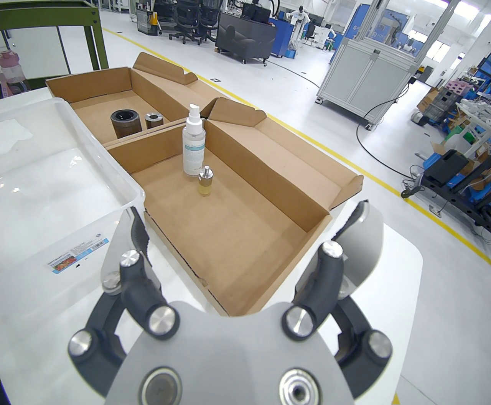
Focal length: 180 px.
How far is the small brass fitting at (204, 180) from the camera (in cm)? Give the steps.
Actual span ≈ 5.9 cm
Edge pixels: (202, 195), (207, 165)
Span in the image = √((207 - 202)² + (195 - 165)²) = 30 px
Depth = focal length × actual span / span in the image = 180 × 5.9 / 30 = 35.4 cm
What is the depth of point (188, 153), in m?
0.338
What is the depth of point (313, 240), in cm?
26.7
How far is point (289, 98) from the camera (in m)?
2.607
